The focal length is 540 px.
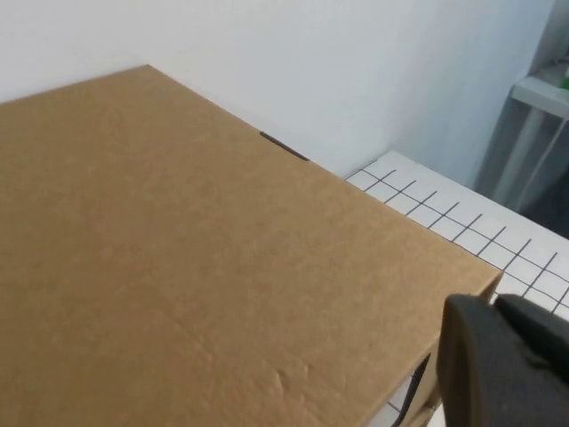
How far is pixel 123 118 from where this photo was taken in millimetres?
398

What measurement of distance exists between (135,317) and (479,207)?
66.3 cm

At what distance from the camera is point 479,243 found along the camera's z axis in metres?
0.75

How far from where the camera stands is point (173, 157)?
0.37m

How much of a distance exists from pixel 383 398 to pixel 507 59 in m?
0.99

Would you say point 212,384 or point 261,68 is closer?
point 212,384

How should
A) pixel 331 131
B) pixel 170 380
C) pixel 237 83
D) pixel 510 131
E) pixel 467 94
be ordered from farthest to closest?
pixel 510 131 > pixel 467 94 > pixel 331 131 > pixel 237 83 > pixel 170 380

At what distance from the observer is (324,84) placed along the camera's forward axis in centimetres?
67.3

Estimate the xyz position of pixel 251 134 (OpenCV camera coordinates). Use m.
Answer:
(-0.021, -0.064, 0.400)

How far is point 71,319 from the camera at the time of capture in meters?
0.26

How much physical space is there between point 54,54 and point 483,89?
871 millimetres

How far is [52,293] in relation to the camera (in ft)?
0.88

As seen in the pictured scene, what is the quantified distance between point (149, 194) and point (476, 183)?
1176 mm

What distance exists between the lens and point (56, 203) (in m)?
0.32

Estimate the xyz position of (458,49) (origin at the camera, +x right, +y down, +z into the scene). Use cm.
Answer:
(29.3, -28.0, 88.8)

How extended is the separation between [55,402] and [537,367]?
0.20 m

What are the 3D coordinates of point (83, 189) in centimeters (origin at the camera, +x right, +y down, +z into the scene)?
(-12.0, -1.9, 33.3)

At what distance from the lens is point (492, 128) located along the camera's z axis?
4.015 feet

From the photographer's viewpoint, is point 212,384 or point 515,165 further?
point 515,165

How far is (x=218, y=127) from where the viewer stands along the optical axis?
15.85 inches

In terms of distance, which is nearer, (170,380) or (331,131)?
(170,380)

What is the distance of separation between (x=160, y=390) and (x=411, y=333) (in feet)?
0.41

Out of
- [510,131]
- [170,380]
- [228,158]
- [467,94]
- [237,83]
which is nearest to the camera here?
[170,380]
